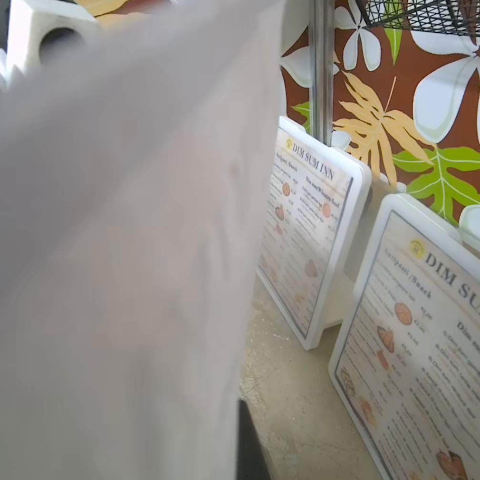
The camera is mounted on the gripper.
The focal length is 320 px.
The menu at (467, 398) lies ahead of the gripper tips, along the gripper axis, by 0.07 m.
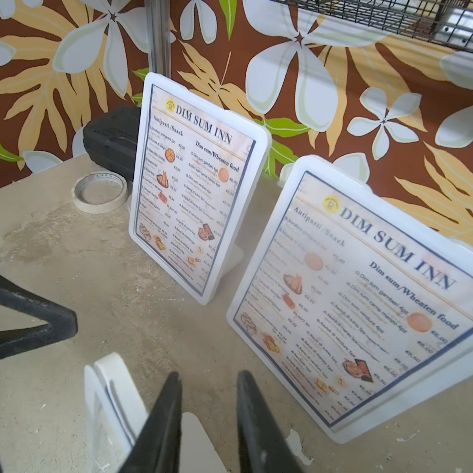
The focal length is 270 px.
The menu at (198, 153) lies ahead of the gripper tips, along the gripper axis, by 0.23 m.
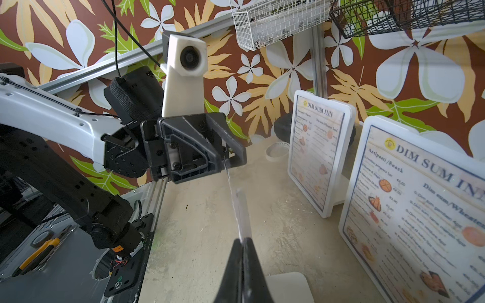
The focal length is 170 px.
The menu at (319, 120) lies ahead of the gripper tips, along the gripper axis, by 0.26 m.
